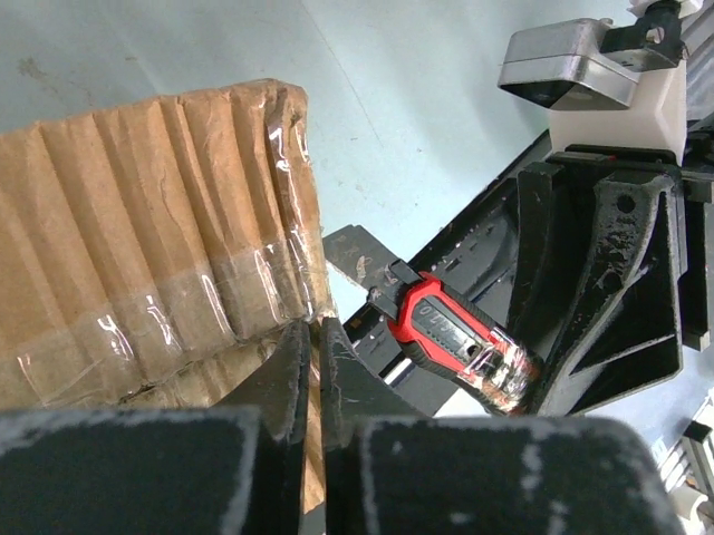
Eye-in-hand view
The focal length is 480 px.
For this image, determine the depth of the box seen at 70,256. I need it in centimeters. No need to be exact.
about 11 cm
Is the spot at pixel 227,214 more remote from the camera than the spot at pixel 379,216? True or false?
false
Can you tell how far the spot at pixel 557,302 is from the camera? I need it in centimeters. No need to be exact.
about 24 cm
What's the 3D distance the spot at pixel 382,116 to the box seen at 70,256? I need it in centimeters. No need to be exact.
about 31 cm
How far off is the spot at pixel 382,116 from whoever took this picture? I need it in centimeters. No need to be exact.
about 38 cm
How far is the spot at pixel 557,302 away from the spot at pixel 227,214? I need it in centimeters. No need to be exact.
about 18 cm
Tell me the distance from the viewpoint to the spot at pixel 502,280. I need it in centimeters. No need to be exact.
about 47 cm
